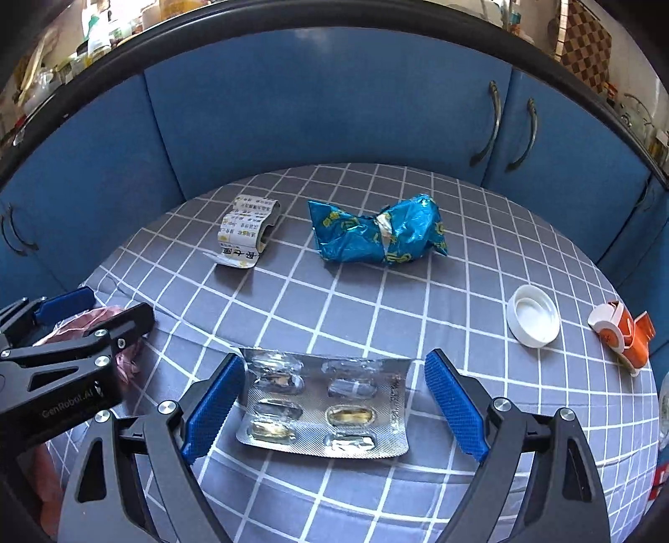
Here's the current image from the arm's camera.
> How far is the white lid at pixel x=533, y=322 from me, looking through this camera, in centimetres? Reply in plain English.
From the viewpoint of this photo, the white lid at pixel x=533, y=322 is 12.2 centimeters away.
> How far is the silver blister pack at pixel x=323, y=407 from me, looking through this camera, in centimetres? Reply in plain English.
From the viewpoint of this photo, the silver blister pack at pixel x=323, y=407 is 10.3 centimeters away.
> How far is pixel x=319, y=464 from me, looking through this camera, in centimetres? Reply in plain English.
From the viewpoint of this photo, pixel x=319, y=464 is 9.0 centimeters away.
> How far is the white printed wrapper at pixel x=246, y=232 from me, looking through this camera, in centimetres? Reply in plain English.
From the viewpoint of this photo, the white printed wrapper at pixel x=246, y=232 is 14.8 centimeters away.
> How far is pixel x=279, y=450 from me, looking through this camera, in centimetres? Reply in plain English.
From the viewpoint of this photo, pixel x=279, y=450 is 9.3 centimeters away.
